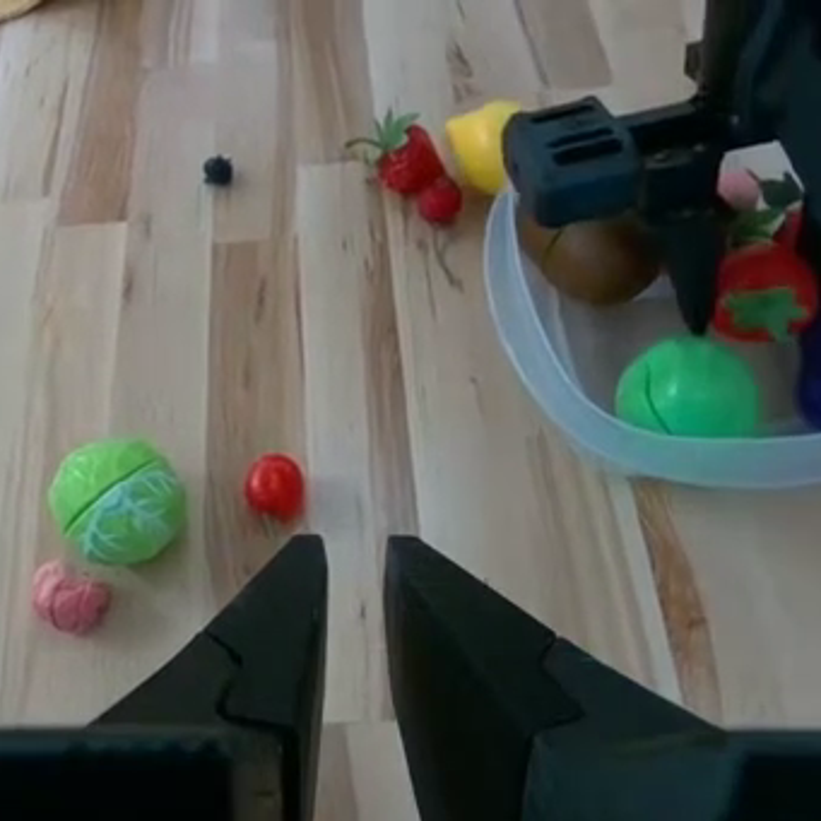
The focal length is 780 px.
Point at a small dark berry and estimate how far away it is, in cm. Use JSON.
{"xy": [220, 167], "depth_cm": 39.7}
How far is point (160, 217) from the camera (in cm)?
39.4
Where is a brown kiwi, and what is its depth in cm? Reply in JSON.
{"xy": [598, 256], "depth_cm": 33.2}
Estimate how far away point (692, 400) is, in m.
0.291
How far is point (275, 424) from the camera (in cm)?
33.8
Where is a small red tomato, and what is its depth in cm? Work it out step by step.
Position in the image: (273, 485)
Edges: (269, 517), (282, 455)
Span in the image = √((282 - 269)² + (517 - 455)²) = 63 px
Physical span ≈ 2.5 cm
Depth = focal length × physical span / span in the image = 780 × 2.5 / 63 = 31.0 cm
